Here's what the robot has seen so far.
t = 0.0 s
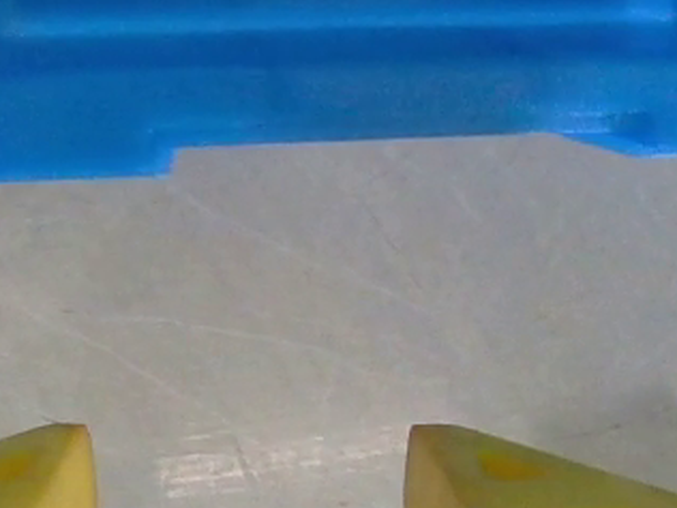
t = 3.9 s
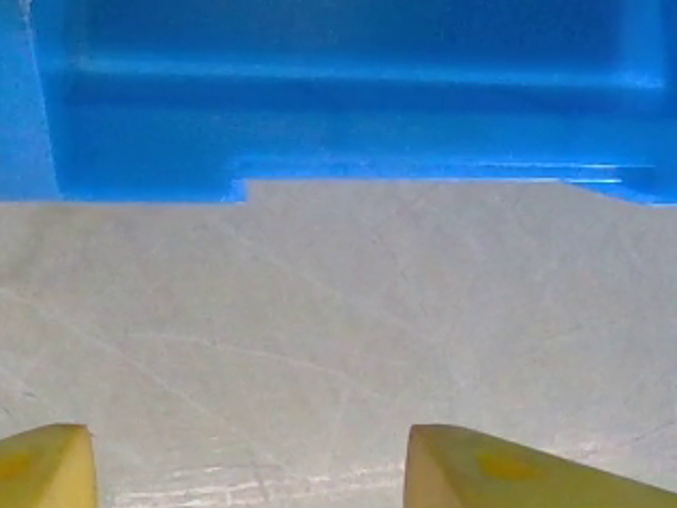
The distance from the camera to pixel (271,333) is 200 mm.
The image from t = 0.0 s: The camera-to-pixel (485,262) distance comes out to 192 mm.
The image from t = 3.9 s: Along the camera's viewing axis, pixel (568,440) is 227 mm out.
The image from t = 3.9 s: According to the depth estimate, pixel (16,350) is 184 mm from the camera.
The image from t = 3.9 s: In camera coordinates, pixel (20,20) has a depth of 76 mm.
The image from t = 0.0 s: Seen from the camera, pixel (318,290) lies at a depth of 185 mm.
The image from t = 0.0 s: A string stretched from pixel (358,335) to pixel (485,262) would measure 32 mm.
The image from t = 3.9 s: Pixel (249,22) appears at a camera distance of 176 mm.
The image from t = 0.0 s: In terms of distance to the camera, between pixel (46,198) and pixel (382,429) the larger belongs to pixel (382,429).
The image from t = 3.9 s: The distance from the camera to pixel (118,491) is 199 mm.
